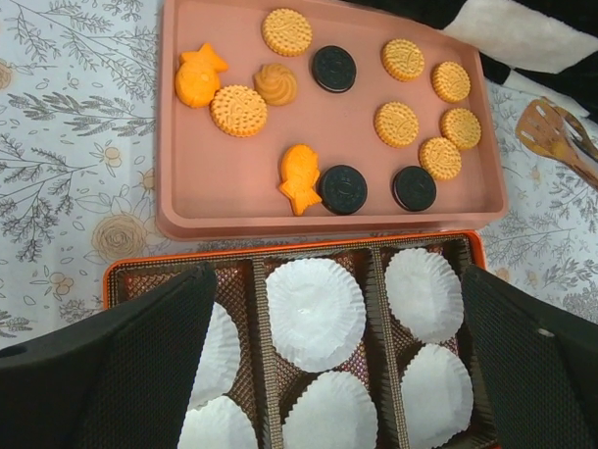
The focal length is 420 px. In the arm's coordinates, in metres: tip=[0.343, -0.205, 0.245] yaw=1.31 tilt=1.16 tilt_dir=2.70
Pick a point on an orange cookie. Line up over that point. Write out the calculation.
Orange cookie: pixel (449, 76)
Where the gripper would land: (237, 301)
Offset right in the picture ≈ 0.212 m
Offset up in the picture ≈ 0.250 m
Picture right, in the arm's axes = (cos(yaw), sin(yaw)) = (cos(1.31), sin(1.31)) = (0.258, 0.966)
Picture up, in the arm's axes = (-sin(yaw), cos(yaw)) = (-0.966, 0.258)
Move = offset right · picture right + offset up · picture up = 0.212 · (0.258, 0.966) + 0.250 · (-0.966, 0.258) = (-0.187, 0.269) m
New position = tip + move = (0.343, -0.205) + (-0.187, 0.269) = (0.156, 0.064) m
Distance to move = √((-0.187)² + 0.269²) = 0.328 m
Lined up before the move (within 0.02 m)? 0.328 ≥ 0.02, so no
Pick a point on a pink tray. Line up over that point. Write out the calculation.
Pink tray: pixel (224, 201)
Where the gripper would land: (237, 301)
Offset right in the picture ≈ -0.018 m
Offset up in the picture ≈ 0.083 m
Picture right, in the arm's axes = (cos(yaw), sin(yaw)) = (cos(1.31), sin(1.31)) = (0.258, 0.966)
Picture up, in the arm's axes = (-sin(yaw), cos(yaw)) = (-0.966, 0.258)
Move = offset right · picture right + offset up · picture up = -0.018 · (0.258, 0.966) + 0.083 · (-0.966, 0.258) = (-0.085, 0.004) m
New position = tip + move = (0.343, -0.205) + (-0.085, 0.004) = (0.258, -0.201) m
Distance to move = √((-0.085)² + 0.004²) = 0.085 m
Lined up before the move (within 0.02 m)? 0.085 ≥ 0.02, so no
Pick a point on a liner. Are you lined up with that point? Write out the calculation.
Liner: pixel (270, 382)
Where the gripper would land: (237, 301)
Offset right in the picture ≈ 0.023 m
Offset up in the picture ≈ -0.061 m
Picture right, in the arm's axes = (cos(yaw), sin(yaw)) = (cos(1.31), sin(1.31)) = (0.258, 0.966)
Picture up, in the arm's axes = (-sin(yaw), cos(yaw)) = (-0.966, 0.258)
Move = offset right · picture right + offset up · picture up = 0.023 · (0.258, 0.966) + (-0.061) · (-0.966, 0.258) = (0.065, 0.006) m
New position = tip + move = (0.343, -0.205) + (0.065, 0.006) = (0.408, -0.199) m
Distance to move = √(0.065² + 0.006²) = 0.065 m
Lined up (within 0.02 m)? 0.065 ≥ 0.02, so no
